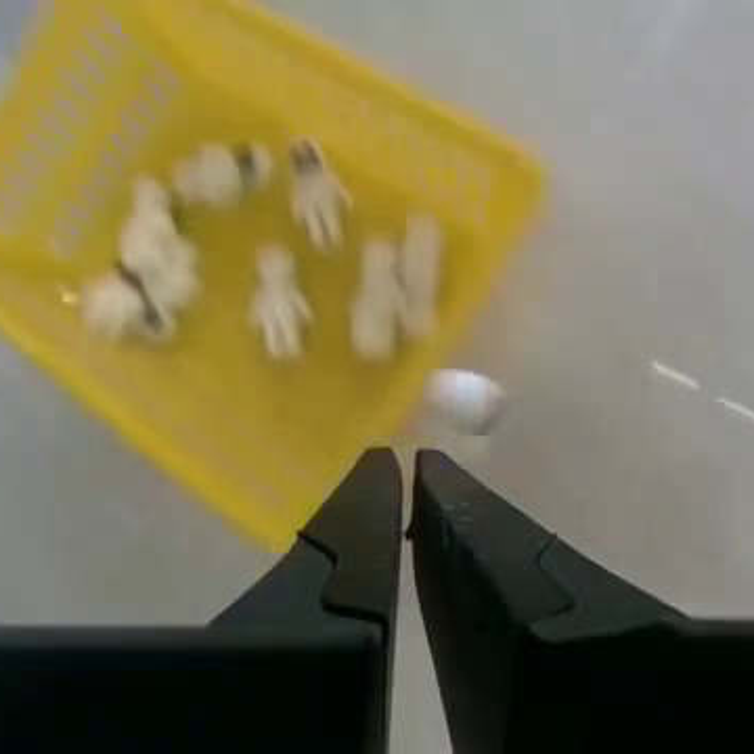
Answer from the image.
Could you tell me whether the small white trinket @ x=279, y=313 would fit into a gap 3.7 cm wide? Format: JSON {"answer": true}
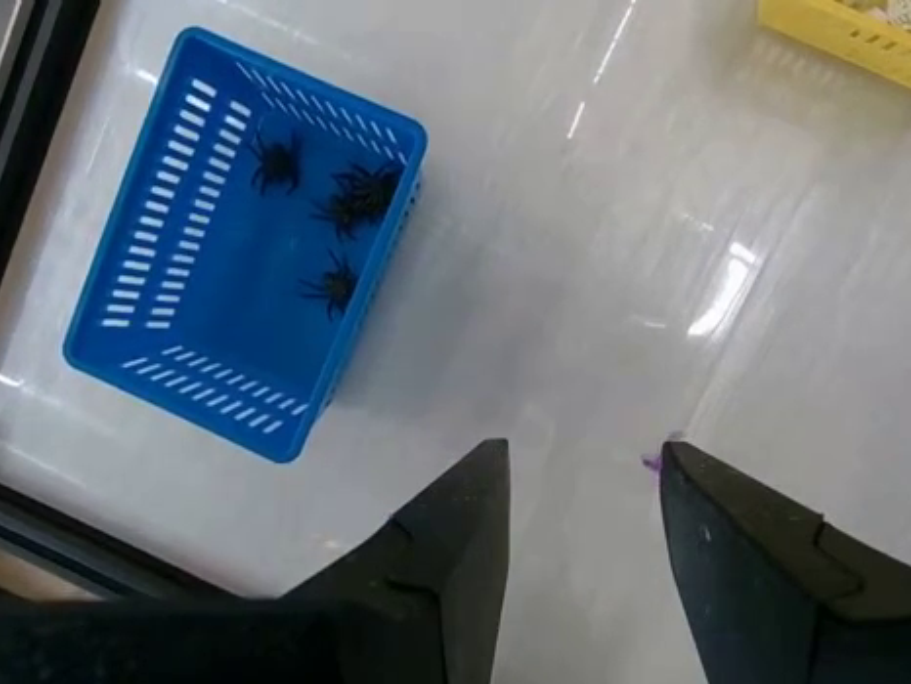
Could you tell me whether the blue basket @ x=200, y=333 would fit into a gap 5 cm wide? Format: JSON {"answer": false}
